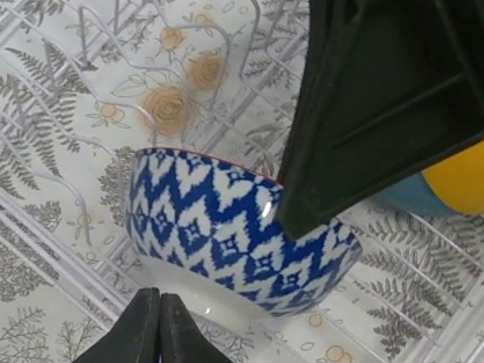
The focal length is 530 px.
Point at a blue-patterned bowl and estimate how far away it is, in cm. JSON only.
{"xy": [212, 244], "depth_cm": 21.0}
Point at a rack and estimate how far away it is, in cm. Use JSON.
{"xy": [86, 48], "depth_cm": 39.2}
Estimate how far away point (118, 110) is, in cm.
38.1
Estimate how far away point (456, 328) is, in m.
0.340
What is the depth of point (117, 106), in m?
0.381
